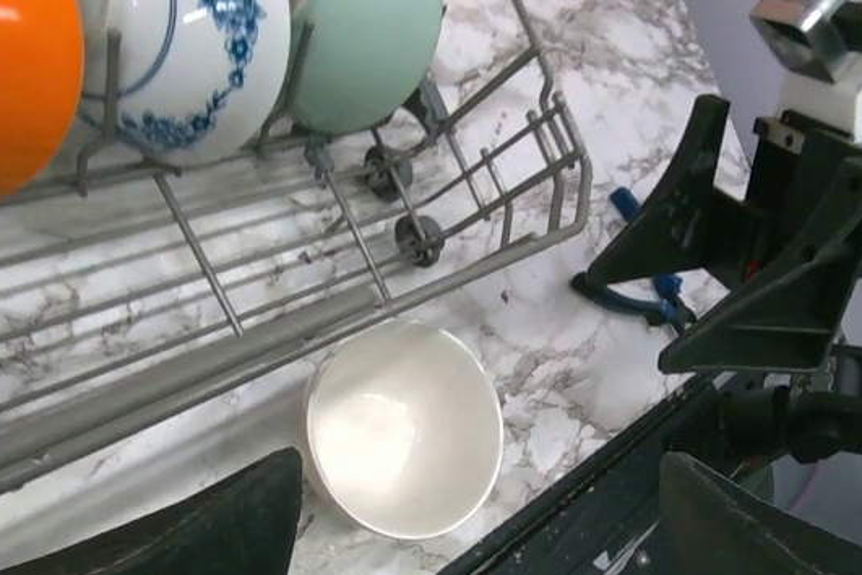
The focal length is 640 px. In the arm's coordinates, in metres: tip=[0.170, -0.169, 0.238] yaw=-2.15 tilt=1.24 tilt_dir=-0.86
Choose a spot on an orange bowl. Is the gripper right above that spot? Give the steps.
Orange bowl: at (33, 23)
Spot straight below the gripper: (216, 517)
Offset right in the image ≈ -0.106 m
Offset up in the image ≈ 0.151 m
Image right, in the arm's axes = (cos(yaw), sin(yaw)) = (cos(-2.15), sin(-2.15)) = (-0.547, -0.837)
Image up, in the arm's axes = (-sin(yaw), cos(yaw)) = (0.837, -0.547)
Move = offset right × image right + offset up × image up = -0.106 × (-0.547, -0.837) + 0.151 × (0.837, -0.547) = (0.184, 0.006) m
Goal = tip + move = (0.170, -0.169) + (0.184, 0.006) = (0.354, -0.163) m
Distance to move = √(0.184² + 0.006²) = 0.184 m
Lined up (within 0.02 m)? 0.184 ≥ 0.02, so no
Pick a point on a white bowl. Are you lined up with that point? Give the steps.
White bowl: at (403, 421)
Spot straight below the gripper: (216, 517)
Offset right in the image ≈ 0.100 m
Offset up in the image ≈ 0.062 m
Image right, in the arm's axes = (cos(yaw), sin(yaw)) = (cos(-2.15), sin(-2.15)) = (-0.547, -0.837)
Image up, in the arm's axes = (-sin(yaw), cos(yaw)) = (0.837, -0.547)
Move = offset right × image right + offset up × image up = 0.100 × (-0.547, -0.837) + 0.062 × (0.837, -0.547) = (-0.003, -0.118) m
Goal = tip + move = (0.170, -0.169) + (-0.003, -0.118) = (0.167, -0.287) m
Distance to move = √((-0.003)² + (-0.118)²) = 0.118 m
Lined up (within 0.02 m)? 0.118 ≥ 0.02, so no
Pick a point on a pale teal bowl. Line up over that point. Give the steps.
Pale teal bowl: at (375, 34)
Spot straight below the gripper: (216, 517)
Offset right in the image ≈ 0.015 m
Offset up in the image ≈ 0.216 m
Image right, in the arm's axes = (cos(yaw), sin(yaw)) = (cos(-2.15), sin(-2.15)) = (-0.547, -0.837)
Image up, in the arm's axes = (-sin(yaw), cos(yaw)) = (0.837, -0.547)
Move = offset right × image right + offset up × image up = 0.015 × (-0.547, -0.837) + 0.216 × (0.837, -0.547) = (0.173, -0.131) m
Goal = tip + move = (0.170, -0.169) + (0.173, -0.131) = (0.343, -0.300) m
Distance to move = √(0.173² + (-0.131)²) = 0.217 m
Already lined up (within 0.02 m)? 0.217 ≥ 0.02, so no
